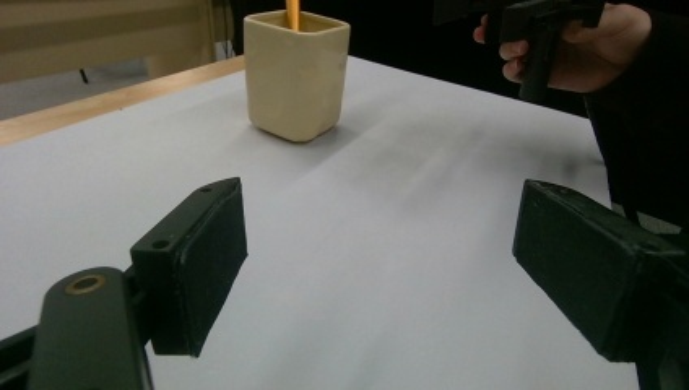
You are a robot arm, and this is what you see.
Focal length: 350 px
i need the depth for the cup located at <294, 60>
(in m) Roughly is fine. 0.31
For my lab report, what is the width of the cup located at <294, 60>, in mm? 97
